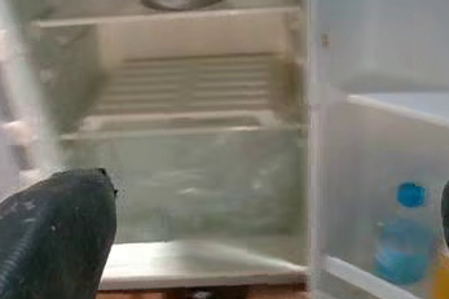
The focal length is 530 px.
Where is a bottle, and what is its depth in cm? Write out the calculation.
Location: (406, 237)
Endpoints: (382, 228), (434, 242)
Span in the image = √((434 - 382)² + (242 - 228)²) = 54 px
True span ≈ 5.9 cm
Depth = focal length · true span / span in the image = 530 · 5.9 / 54 = 57.9 cm
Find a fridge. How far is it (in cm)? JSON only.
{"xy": [381, 23], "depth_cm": 53.8}
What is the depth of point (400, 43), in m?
0.535
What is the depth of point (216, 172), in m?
0.871
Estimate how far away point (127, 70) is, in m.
0.990
